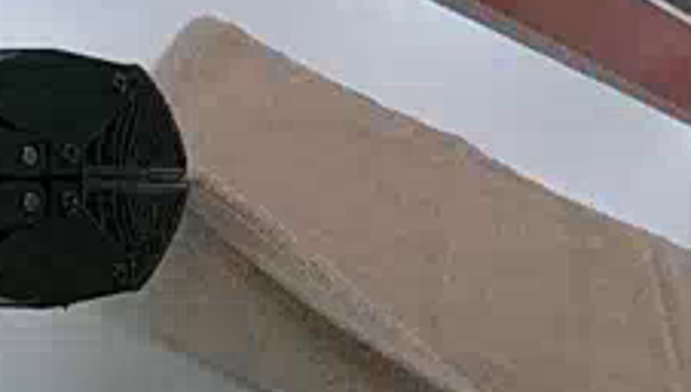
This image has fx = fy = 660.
The surface at (689, 1) has a depth from the camera of 3419 mm.
Comparing how far the surface at (90, 338) and the surface at (530, 378) are from the camera, the nearer is the surface at (90, 338).
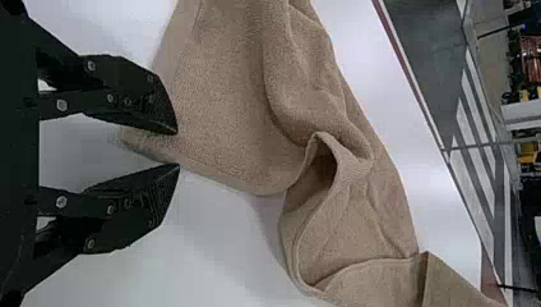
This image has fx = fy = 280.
The surface at (505, 191) has a depth from the camera of 5811 mm.
Comparing how far the surface at (402, 55) and the surface at (366, 291) are from the camera, the nearer is the surface at (366, 291).
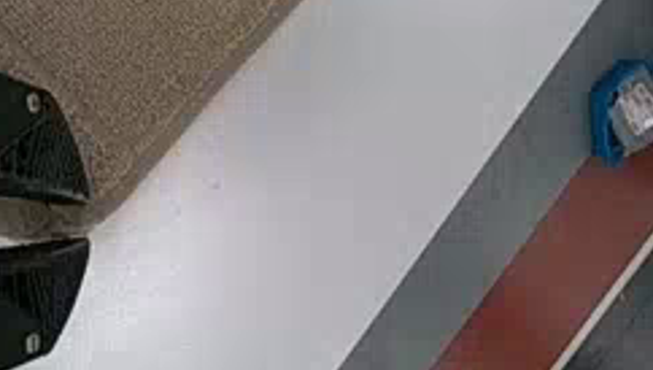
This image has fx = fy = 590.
The surface at (101, 260) has a depth from the camera of 250 mm.
Comparing how far the surface at (576, 360) and the surface at (395, 95) are from the camera, the nearer is the surface at (395, 95).
